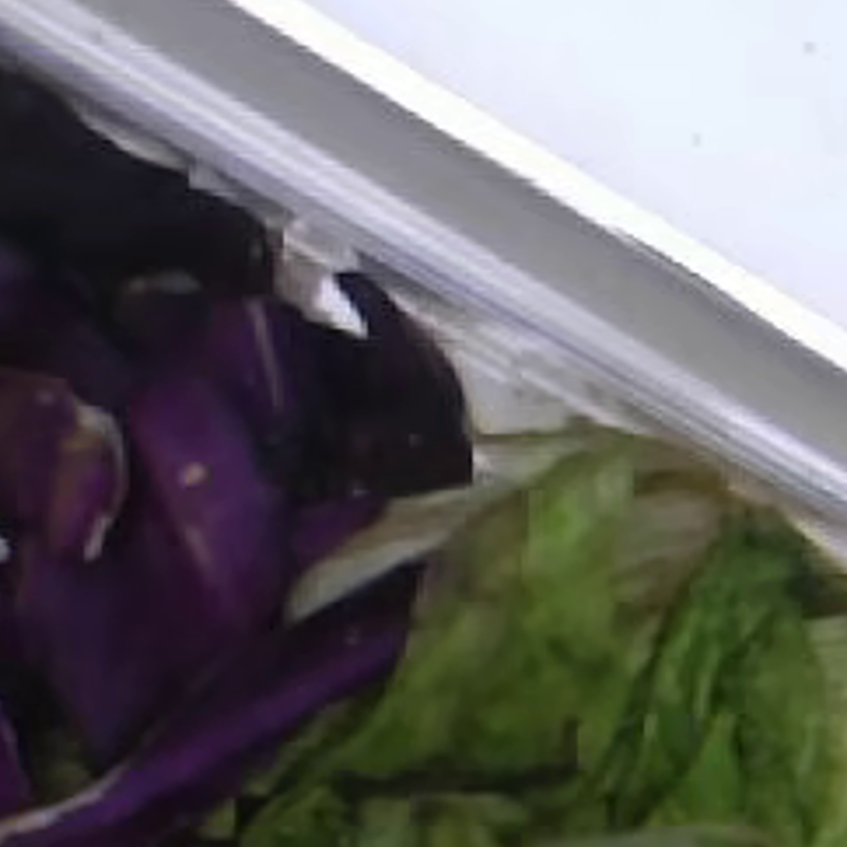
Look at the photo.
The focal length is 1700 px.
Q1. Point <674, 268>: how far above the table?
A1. ~0.0 centimeters

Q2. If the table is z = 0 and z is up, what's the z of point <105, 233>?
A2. ~2.2 centimeters

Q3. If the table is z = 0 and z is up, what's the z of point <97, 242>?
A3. ~2.2 centimeters

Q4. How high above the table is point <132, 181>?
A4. ~2.3 centimeters

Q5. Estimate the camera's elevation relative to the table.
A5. ~20.7 centimeters

